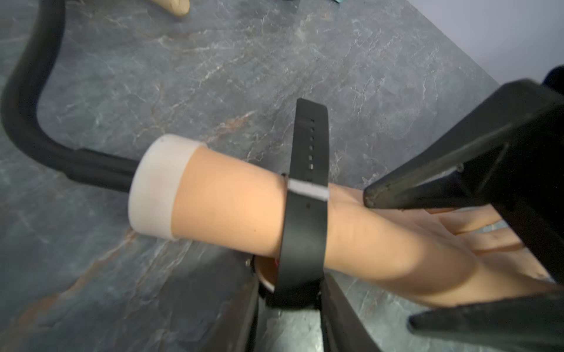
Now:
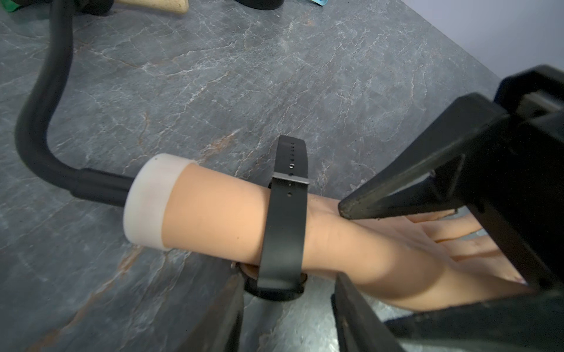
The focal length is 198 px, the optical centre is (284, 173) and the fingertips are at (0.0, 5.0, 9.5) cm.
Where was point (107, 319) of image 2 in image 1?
[110, 288]
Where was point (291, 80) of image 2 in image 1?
[306, 70]
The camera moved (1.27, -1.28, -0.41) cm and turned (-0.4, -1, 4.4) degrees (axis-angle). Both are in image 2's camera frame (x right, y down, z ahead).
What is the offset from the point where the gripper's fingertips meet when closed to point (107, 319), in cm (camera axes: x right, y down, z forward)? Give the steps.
In image 1: (110, 288)
Lens distortion: small, but non-square pixels can throw off triangulation
Depth ≈ 10.3 cm
Right of the camera ≈ -9.2 cm
Down from the camera ≈ 7.1 cm
Offset = (right, down, depth) - fingertips = (-9.2, 7.1, 10.3) - (0.0, 5.0, 9.5) = (-9.2, 2.1, 0.8) cm
If I closed now, would that point be between the fingertips? no
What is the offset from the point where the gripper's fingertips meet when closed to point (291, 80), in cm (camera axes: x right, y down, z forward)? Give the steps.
In image 1: (306, 70)
Lens distortion: small
Corrected for the turn = (306, 70) rotated by (0.4, 1, -4.4) degrees = (302, 67)
Shift in y = 67 - 80 = -13 px
Pixels from centre = 67 - 173 = -106 px
Depth = (focal length · move down - pixels from centre · move ahead) / shift = (198 · (-1.28) - (-106) · (-0.41)) / (-13) = (-253.44 - 43.46) / (-13) = -296.9 / (-13) = 22.8 cm
Right of the camera ≈ 0.8 cm
Down from the camera ≈ -10.0 cm
Offset = (right, down, depth) - fingertips = (0.8, -10.0, 22.8) - (0.0, 5.0, 9.5) = (0.8, -15.0, 13.3) cm
If I closed now, would that point be between the fingertips? no
